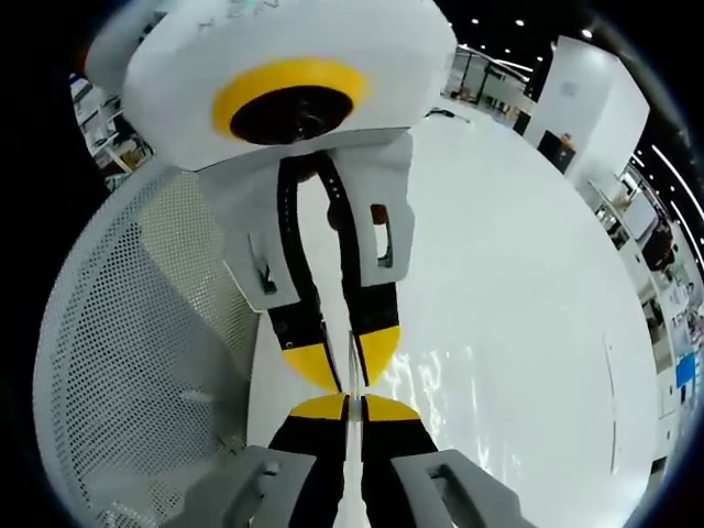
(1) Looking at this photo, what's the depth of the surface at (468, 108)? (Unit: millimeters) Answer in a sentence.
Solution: The distance from the camera to the surface at (468, 108) is 1046 millimeters.
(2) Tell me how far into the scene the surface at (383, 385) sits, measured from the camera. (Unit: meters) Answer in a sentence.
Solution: From the lens, the surface at (383, 385) is about 0.187 meters away.
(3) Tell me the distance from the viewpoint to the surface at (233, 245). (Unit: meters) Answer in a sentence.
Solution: Along the camera's viewing axis, the surface at (233, 245) is 0.083 meters out.
